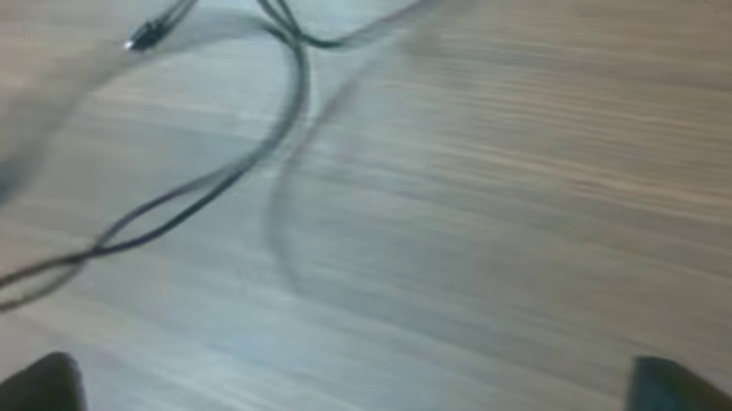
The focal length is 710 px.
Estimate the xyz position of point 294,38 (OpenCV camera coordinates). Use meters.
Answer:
(-0.037, -0.086, 0.355)

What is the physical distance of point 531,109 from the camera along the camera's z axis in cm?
30.6

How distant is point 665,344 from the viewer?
297 mm

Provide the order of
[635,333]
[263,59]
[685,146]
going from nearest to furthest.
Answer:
[685,146], [635,333], [263,59]

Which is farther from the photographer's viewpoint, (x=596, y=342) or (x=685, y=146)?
(x=596, y=342)

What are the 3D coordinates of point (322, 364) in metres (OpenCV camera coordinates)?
(-0.023, 0.082, 0.378)

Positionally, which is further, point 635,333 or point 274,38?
point 274,38

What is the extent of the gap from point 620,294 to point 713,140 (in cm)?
7.4

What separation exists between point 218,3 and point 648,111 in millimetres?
227

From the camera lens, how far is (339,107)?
34.9cm

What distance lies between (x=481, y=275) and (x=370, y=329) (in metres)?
0.067

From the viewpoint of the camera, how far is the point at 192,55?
38.8 cm

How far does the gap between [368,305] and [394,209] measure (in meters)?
0.051

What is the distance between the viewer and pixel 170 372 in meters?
0.430

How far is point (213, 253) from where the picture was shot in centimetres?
40.0

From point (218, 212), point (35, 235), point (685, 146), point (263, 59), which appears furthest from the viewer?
point (35, 235)

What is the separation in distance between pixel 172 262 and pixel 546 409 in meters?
0.222

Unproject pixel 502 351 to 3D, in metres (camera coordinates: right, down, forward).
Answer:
(0.062, 0.066, 0.330)

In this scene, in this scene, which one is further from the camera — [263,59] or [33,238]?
[33,238]

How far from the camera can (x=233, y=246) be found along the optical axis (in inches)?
15.48

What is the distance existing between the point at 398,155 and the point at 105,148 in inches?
7.74

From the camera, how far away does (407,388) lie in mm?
356

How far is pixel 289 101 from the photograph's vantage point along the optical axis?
0.363m
